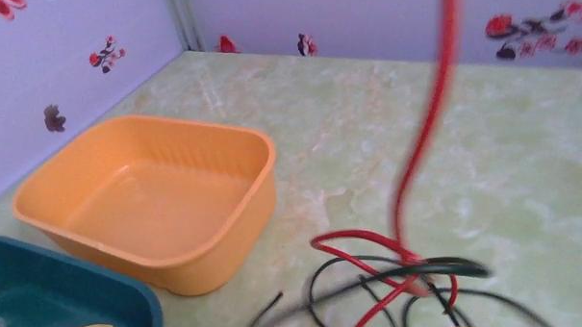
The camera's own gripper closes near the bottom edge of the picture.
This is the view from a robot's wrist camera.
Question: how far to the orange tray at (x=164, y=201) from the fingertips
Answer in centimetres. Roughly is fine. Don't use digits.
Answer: thirty-three centimetres

